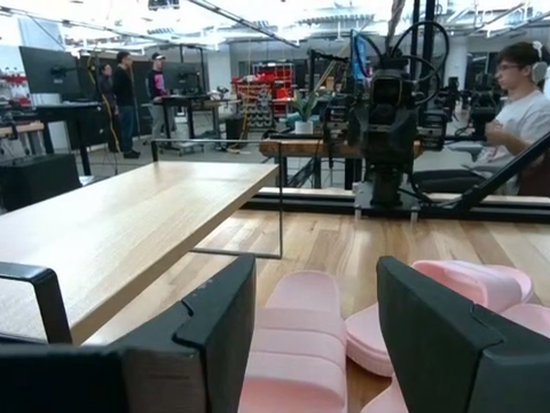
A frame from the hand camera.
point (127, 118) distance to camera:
171 in.
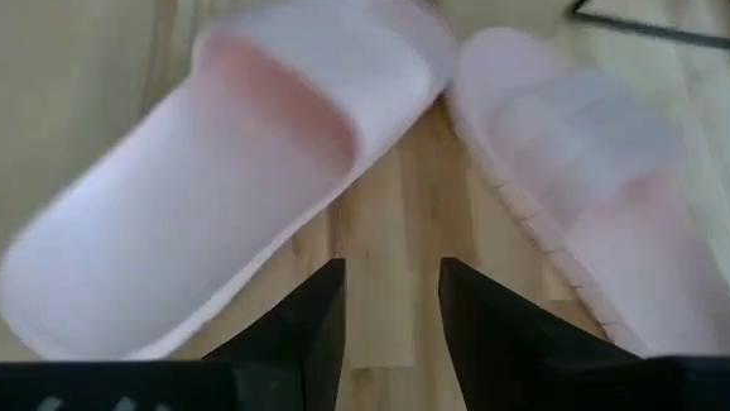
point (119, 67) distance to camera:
8 in.
